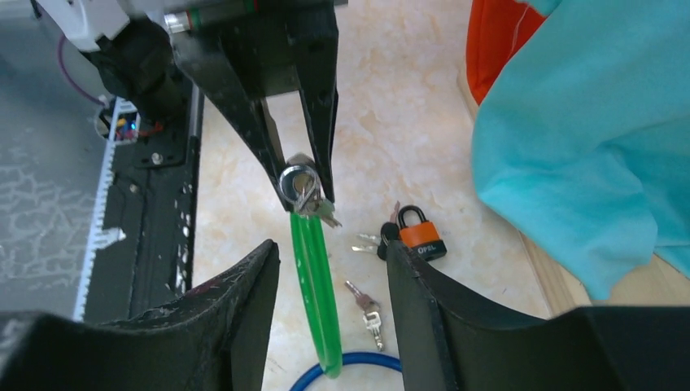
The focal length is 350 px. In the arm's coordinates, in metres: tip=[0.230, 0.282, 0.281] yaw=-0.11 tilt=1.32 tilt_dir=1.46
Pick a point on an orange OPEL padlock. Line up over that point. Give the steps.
Orange OPEL padlock: at (420, 236)
Going straight down, the gripper lands at: (344, 322)
Offset right in the picture ≈ 0.087 m
Offset up in the picture ≈ 0.090 m
Picture right, in the arm's axes = (cos(yaw), sin(yaw)) = (cos(-0.11), sin(-0.11)) = (0.994, -0.110)
Picture up, in the arm's axes = (-sin(yaw), cos(yaw)) = (0.110, 0.994)
Move = offset right * picture right + offset up * picture up = 0.087 * (0.994, -0.110) + 0.090 * (0.110, 0.994) = (0.096, 0.080) m
Goal = tip + move = (0.230, 0.282) + (0.096, 0.080) = (0.326, 0.362) m
Distance to move = sqrt(0.096^2 + 0.080^2) = 0.125 m
Lined up already (within 0.02 m)? 0.125 >= 0.02, so no
